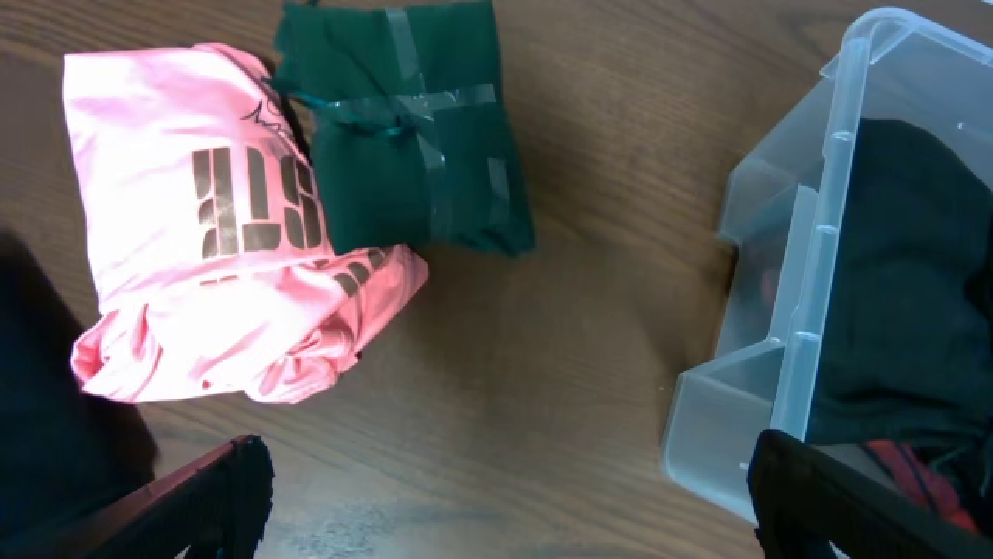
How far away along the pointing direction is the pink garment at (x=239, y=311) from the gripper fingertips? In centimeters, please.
approximately 15.6 cm
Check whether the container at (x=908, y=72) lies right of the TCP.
yes
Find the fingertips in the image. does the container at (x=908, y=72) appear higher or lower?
higher
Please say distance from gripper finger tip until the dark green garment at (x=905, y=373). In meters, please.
approximately 0.275 m
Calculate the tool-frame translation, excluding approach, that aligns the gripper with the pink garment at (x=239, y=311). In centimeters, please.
13.6 cm to the left and 5.7 cm down
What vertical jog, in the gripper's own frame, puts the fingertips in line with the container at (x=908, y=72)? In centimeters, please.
5.5 cm up
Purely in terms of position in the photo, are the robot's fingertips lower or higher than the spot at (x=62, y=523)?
higher
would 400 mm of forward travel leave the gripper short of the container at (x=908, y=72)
no
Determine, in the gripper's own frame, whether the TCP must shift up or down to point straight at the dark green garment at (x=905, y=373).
down
